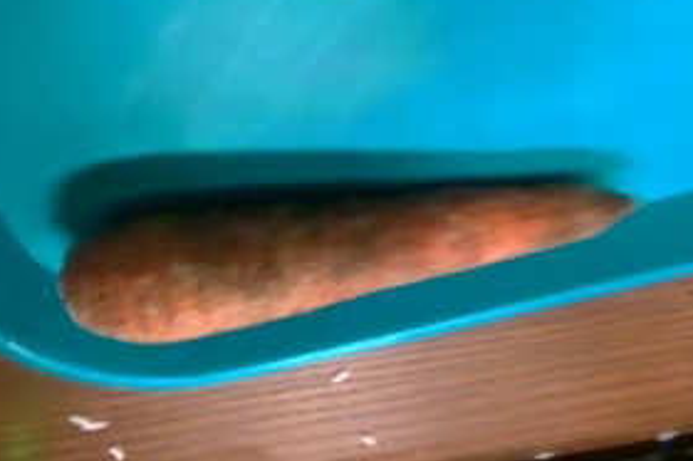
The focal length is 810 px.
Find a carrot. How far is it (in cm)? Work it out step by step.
Location: (204, 271)
Edge pixels: (62, 286), (589, 236)
Apparent size = sqrt((589 - 62)^2 + (286 - 236)^2) = 529 px
Actual size ≈ 11.5 cm
Distance from the camera = focal length * actual size / apparent size = 810 * 11.5 / 529 = 17.6 cm
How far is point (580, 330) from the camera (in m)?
0.244
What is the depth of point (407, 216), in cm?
17.2
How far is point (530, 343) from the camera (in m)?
0.244
